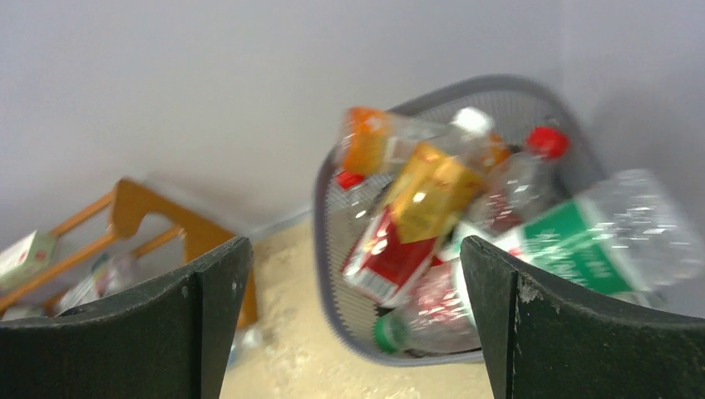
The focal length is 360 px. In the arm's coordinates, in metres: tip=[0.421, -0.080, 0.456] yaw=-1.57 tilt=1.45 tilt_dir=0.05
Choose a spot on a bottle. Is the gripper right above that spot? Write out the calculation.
Bottle: pixel (520, 195)
Where the gripper would land: (455, 325)
Error right in the image ≈ 0.070 m
Error up in the image ≈ 0.106 m
Image right, in the arm's axes = (cos(yaw), sin(yaw)) = (cos(-1.57), sin(-1.57)) = (0.001, -1.000)
Image up, in the arm's axes = (-sin(yaw), cos(yaw)) = (1.000, 0.001)
Move = error right × image right + error up × image up = 0.070 × (0.001, -1.000) + 0.106 × (1.000, 0.001) = (0.106, -0.070) m
Goal = tip + move = (0.421, -0.080) + (0.106, -0.070) = (0.527, -0.150) m
Distance to move = √(0.106² + (-0.070)²) = 0.127 m
Lined up (within 0.02 m)? 0.127 ≥ 0.02, so no
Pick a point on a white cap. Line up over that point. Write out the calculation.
White cap: pixel (473, 120)
Where the gripper would land: (455, 325)
Error right in the image ≈ 0.050 m
Error up in the image ≈ 0.149 m
Image right, in the arm's axes = (cos(yaw), sin(yaw)) = (cos(-1.57), sin(-1.57)) = (0.001, -1.000)
Image up, in the arm's axes = (-sin(yaw), cos(yaw)) = (1.000, 0.001)
Move = error right × image right + error up × image up = 0.050 × (0.001, -1.000) + 0.149 × (1.000, 0.001) = (0.149, -0.050) m
Goal = tip + move = (0.421, -0.080) + (0.149, -0.050) = (0.570, -0.130) m
Distance to move = √(0.149² + (-0.050)²) = 0.157 m
Lined up already (within 0.02 m)? 0.157 ≥ 0.02, so no
